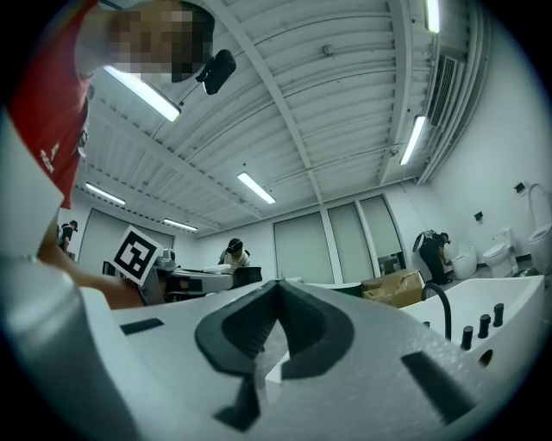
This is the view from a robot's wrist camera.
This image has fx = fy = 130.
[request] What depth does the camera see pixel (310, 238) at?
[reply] 3.57 m
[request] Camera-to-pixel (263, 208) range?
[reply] 4.03 m
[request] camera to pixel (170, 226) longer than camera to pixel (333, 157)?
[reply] yes
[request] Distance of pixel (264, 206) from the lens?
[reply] 3.87 m
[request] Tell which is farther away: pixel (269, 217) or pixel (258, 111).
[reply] pixel (269, 217)
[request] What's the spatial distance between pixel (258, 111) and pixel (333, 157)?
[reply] 1.60 m
